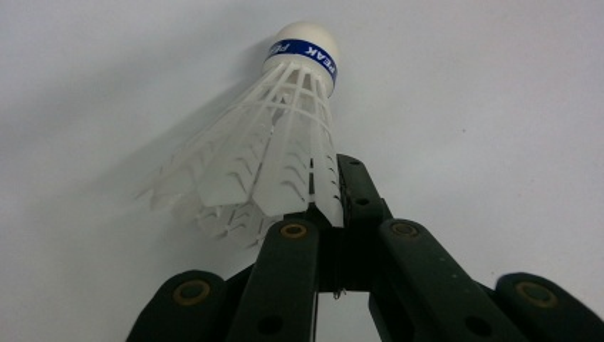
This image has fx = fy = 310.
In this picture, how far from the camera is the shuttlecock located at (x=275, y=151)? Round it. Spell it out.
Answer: nine centimetres
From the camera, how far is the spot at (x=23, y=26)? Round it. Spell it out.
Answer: twelve centimetres
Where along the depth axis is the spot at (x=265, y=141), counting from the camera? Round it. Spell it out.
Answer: nine centimetres
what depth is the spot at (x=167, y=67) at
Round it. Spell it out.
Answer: twelve centimetres
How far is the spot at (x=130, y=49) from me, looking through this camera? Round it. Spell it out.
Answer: twelve centimetres
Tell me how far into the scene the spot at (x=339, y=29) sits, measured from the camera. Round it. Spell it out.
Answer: thirteen centimetres
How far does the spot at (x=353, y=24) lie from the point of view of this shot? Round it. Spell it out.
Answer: thirteen centimetres
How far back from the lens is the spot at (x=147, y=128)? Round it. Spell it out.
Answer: twelve centimetres
